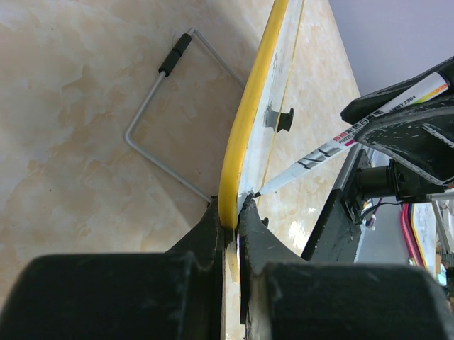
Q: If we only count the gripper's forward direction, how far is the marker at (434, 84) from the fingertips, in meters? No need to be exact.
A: 0.05 m from the fingertips.
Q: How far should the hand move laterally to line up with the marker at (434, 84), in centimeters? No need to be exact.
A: It comes to 11 cm to the right.
